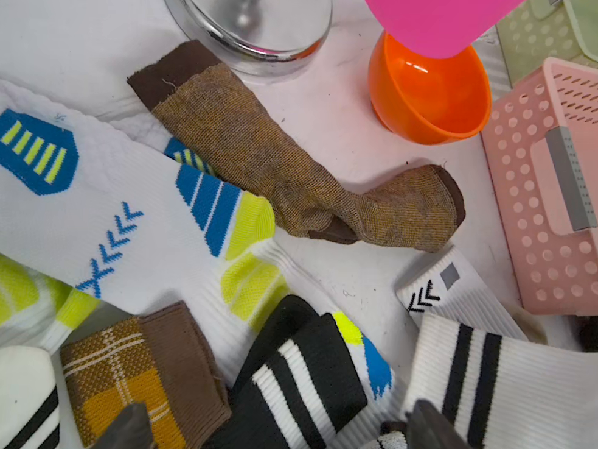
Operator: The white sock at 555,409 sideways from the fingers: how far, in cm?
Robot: Right 17.1 centimetres.
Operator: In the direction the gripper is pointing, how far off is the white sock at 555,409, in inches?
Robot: 3.8 inches.
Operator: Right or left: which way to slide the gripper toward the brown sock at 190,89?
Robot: Left.
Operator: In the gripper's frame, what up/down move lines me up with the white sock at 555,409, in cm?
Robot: Down 13.1 centimetres.
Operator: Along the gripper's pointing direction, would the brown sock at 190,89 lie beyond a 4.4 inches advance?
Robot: Yes.
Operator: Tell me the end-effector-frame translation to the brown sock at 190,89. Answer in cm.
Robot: Left 4.5 centimetres; up 2.4 centimetres; forward 18.8 centimetres.
